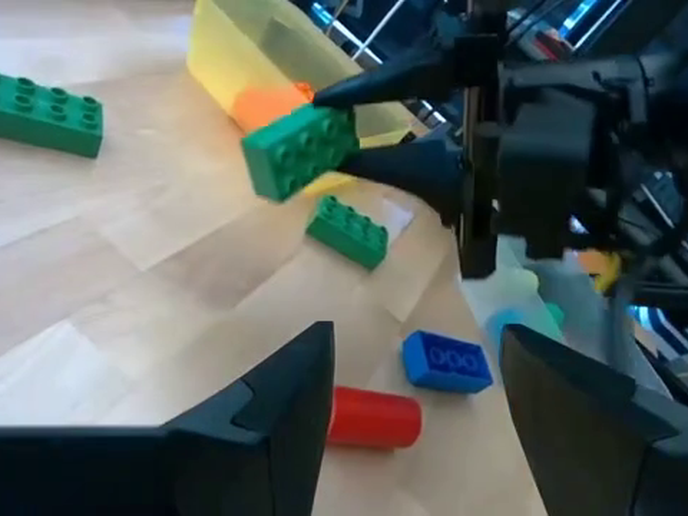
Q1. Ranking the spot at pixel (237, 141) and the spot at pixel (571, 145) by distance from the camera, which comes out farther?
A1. That's the spot at pixel (237, 141).

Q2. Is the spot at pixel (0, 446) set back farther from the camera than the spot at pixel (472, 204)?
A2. no

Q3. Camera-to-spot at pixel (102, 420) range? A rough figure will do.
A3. Looks like 204 millimetres.

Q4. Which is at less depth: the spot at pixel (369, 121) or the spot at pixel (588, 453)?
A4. Pretty sure it's the spot at pixel (588, 453).

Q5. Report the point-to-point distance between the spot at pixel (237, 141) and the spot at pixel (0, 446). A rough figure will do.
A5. My estimate is 371 millimetres.

